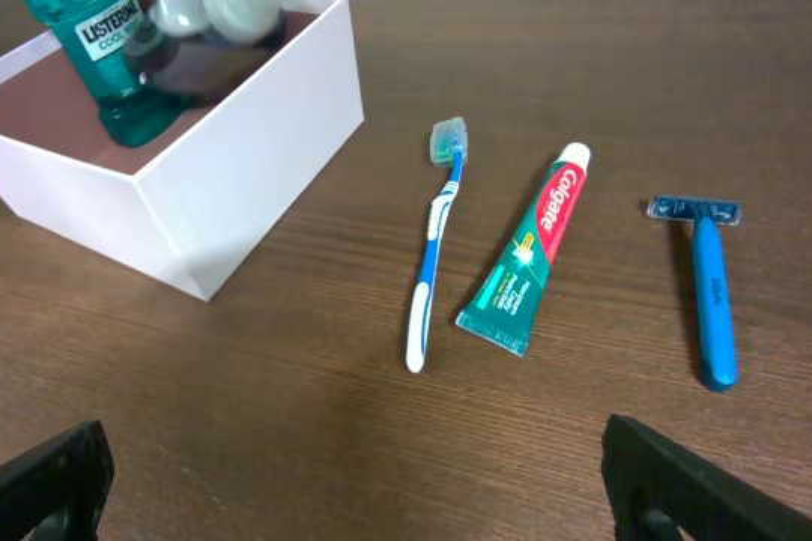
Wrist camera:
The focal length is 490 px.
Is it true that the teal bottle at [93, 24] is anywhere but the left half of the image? No.
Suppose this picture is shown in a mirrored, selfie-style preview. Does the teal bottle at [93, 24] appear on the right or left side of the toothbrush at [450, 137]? Right.
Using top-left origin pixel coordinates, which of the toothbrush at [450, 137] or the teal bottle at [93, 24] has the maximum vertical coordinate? The toothbrush.
